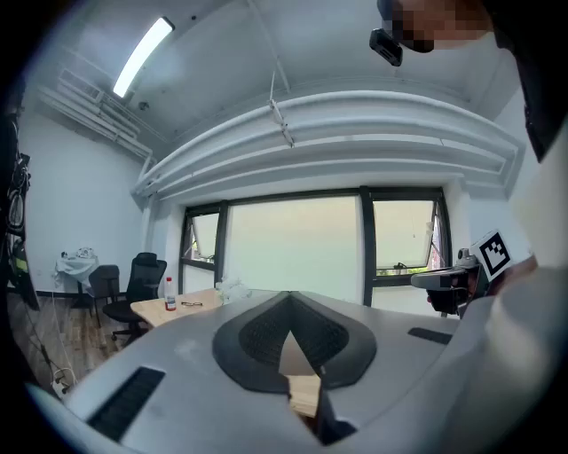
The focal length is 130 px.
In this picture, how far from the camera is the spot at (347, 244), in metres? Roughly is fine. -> 1.19 metres
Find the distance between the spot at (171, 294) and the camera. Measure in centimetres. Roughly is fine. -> 56 centimetres
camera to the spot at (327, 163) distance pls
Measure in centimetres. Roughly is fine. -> 105 centimetres
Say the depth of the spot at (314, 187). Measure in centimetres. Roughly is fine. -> 125 centimetres
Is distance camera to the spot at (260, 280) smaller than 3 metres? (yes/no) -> yes
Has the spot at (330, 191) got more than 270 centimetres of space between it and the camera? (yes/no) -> no
